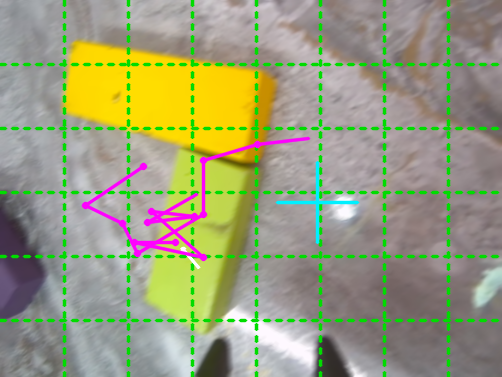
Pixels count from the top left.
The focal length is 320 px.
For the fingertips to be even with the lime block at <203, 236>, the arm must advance 1.3 inches.
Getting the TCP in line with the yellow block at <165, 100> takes 1.6 inches left and 2.3 inches up.
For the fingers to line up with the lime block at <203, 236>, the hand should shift 1.0 inches left.
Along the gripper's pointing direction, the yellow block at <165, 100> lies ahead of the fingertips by 2.2 inches.
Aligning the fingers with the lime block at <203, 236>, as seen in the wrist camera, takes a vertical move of 0.7 inches up.
